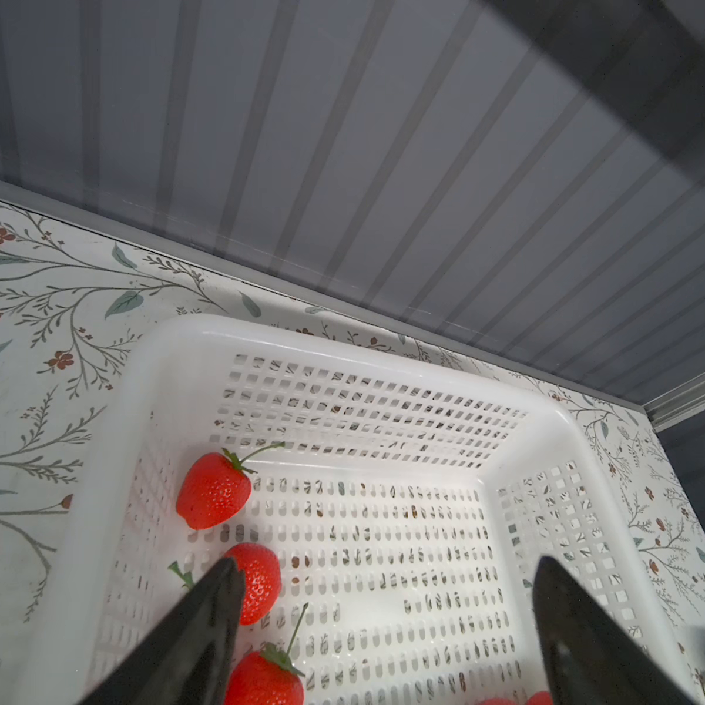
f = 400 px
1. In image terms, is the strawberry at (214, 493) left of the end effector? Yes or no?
yes
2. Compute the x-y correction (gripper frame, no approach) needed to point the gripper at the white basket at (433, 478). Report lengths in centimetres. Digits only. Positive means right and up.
4.6, -17.6
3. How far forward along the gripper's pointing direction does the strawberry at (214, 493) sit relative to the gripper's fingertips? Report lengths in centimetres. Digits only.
11.8
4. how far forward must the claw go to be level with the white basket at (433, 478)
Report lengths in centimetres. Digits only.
21.7
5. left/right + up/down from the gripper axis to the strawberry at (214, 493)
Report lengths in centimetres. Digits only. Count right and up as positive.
-10.4, -9.3
